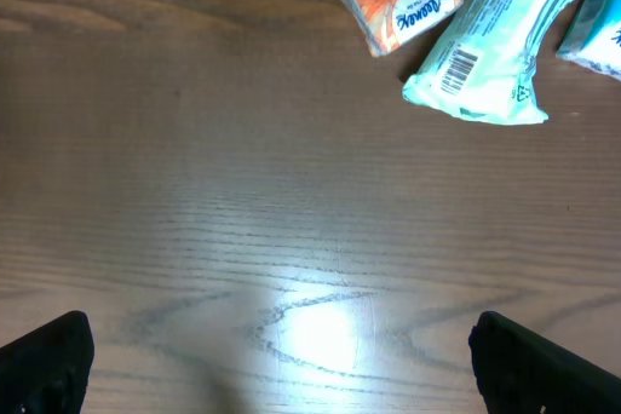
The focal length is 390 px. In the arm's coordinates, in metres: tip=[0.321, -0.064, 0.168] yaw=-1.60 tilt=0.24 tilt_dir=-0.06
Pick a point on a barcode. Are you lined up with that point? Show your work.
Barcode: pixel (461, 61)
Where the gripper would land: (274, 190)
Error right in the picture ≈ 0.103 m
Error up in the picture ≈ 0.082 m
Picture right, in the arm's axes = (cos(yaw), sin(yaw)) = (cos(-1.60), sin(-1.60)) = (-0.029, -1.000)
Picture up, in the arm's axes = (-sin(yaw), cos(yaw)) = (1.000, -0.029)
Move = error right · picture right + error up · picture up = 0.103 · (-0.029, -1.000) + 0.082 · (1.000, -0.029) = (0.079, -0.105) m
New position = tip + move = (0.321, -0.064) + (0.079, -0.105) = (0.400, -0.169) m
Length of the move = √(0.079² + (-0.105)²) = 0.131 m
Lined up (within 0.02 m)? 0.131 ≥ 0.02, so no
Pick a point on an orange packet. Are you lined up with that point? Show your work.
Orange packet: pixel (397, 6)
Where the gripper would land: (274, 190)
Error right in the picture ≈ 0.064 m
Error up in the picture ≈ 0.109 m
Picture right, in the arm's axes = (cos(yaw), sin(yaw)) = (cos(-1.60), sin(-1.60)) = (-0.029, -1.000)
Picture up, in the arm's axes = (-sin(yaw), cos(yaw)) = (1.000, -0.029)
Move = error right · picture right + error up · picture up = 0.064 · (-0.029, -1.000) + 0.109 · (1.000, -0.029) = (0.107, -0.067) m
New position = tip + move = (0.321, -0.064) + (0.107, -0.067) = (0.428, -0.131) m
Length of the move = √(0.107² + (-0.067)²) = 0.126 m
Lined up (within 0.02 m)? 0.126 ≥ 0.02, so no
